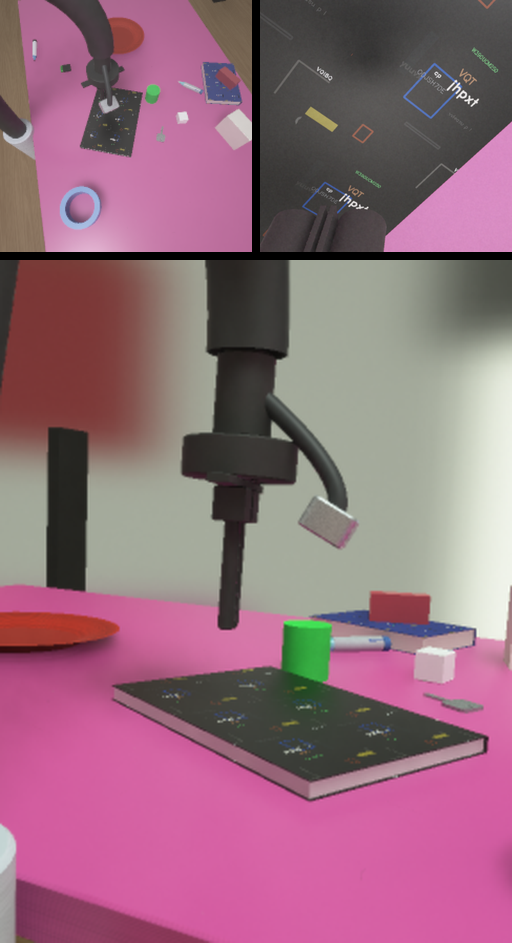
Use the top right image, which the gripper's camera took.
I'm wondering how far the surface at column 422, row 139 is from the surface at column 496, row 226. Give it in centimeters. Return JSON.
Answer:
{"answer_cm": 7.7}
In terms of distance from the camera, by what margin does the surface at column 496, row 226 exceed the surface at column 283, row 153, in centimeters? Return JSON.
Answer:
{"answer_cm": 3.3}
Farther one, the surface at column 443, row 213 or the surface at column 260, row 109? Return JSON.
Answer:
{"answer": "surface at column 443, row 213"}
At what distance from the camera does the surface at column 422, row 139 appear, in centimeters? Return JSON.
Answer:
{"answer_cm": 14.9}
